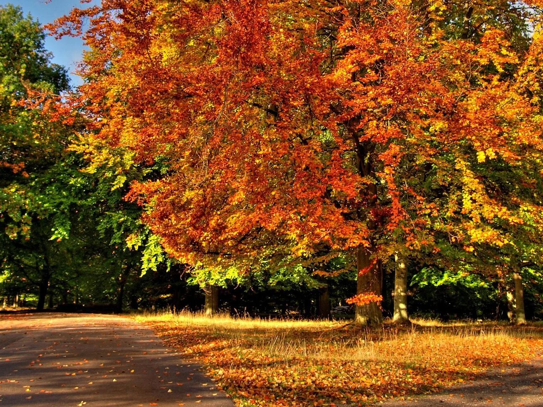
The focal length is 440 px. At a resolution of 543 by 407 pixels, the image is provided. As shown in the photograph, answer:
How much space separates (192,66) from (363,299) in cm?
761

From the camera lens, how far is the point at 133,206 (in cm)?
2282

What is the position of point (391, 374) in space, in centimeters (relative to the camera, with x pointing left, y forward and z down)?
(-233, 866, 333)

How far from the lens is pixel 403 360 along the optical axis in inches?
386

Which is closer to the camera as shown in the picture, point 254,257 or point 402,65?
point 402,65

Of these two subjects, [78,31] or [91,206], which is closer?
[78,31]

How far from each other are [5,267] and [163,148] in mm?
18732

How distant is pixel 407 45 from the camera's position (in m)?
10.6

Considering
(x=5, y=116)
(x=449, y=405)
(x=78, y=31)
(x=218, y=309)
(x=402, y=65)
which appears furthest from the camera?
(x=218, y=309)

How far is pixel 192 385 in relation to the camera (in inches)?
298

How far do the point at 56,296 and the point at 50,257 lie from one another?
57.7 feet

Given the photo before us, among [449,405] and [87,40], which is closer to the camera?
[449,405]

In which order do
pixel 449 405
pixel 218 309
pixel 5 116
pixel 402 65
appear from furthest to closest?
1. pixel 218 309
2. pixel 5 116
3. pixel 402 65
4. pixel 449 405

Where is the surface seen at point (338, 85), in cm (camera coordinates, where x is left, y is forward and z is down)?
(-165, 1098, -293)

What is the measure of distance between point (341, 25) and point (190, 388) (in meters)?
9.93

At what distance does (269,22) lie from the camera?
10411 mm

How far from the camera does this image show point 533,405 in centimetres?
721

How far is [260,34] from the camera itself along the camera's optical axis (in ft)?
32.3

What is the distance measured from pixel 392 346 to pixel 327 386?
14.4ft

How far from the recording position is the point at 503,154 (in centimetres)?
1083

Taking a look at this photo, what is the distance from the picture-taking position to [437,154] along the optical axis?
44.0 ft

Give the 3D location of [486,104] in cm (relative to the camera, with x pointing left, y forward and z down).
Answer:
(-575, 1203, -265)

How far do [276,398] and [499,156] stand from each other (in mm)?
10821
